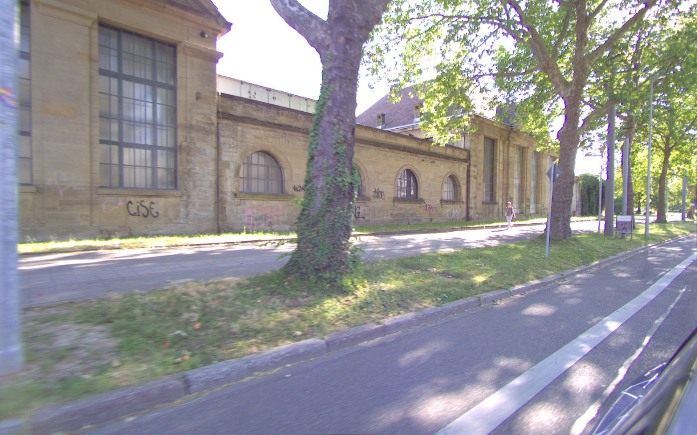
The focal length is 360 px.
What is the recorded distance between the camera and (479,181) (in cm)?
2852

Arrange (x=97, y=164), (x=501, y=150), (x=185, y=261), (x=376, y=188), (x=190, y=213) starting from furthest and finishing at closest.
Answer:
(x=501, y=150) > (x=376, y=188) > (x=190, y=213) > (x=97, y=164) > (x=185, y=261)

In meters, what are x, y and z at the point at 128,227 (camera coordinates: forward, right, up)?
(12.09, -7.24, -0.46)

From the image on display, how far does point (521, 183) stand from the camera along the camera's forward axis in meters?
34.4

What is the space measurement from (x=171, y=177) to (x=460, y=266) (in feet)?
35.1

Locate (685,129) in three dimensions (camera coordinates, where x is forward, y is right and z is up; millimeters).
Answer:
(30097, 28533, 6706)

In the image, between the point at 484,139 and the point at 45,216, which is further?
the point at 484,139

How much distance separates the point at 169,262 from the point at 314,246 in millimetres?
3816

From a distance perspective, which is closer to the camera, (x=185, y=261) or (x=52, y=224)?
(x=185, y=261)

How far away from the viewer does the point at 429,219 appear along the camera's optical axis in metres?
24.1

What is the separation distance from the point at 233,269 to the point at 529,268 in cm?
727

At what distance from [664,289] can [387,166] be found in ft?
48.9

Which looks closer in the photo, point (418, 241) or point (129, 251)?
point (129, 251)

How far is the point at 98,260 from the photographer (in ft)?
24.4

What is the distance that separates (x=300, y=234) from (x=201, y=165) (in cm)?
934

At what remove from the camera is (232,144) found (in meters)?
14.7

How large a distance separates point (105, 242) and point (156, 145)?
182 inches

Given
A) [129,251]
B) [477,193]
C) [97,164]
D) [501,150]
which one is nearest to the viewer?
[129,251]

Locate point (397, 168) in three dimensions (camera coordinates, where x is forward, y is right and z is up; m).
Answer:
(21.86, 3.27, 2.60)

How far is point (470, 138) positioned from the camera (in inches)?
1084

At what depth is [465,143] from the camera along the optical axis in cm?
2781

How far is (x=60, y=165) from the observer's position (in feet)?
35.7

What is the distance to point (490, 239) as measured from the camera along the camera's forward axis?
15598mm
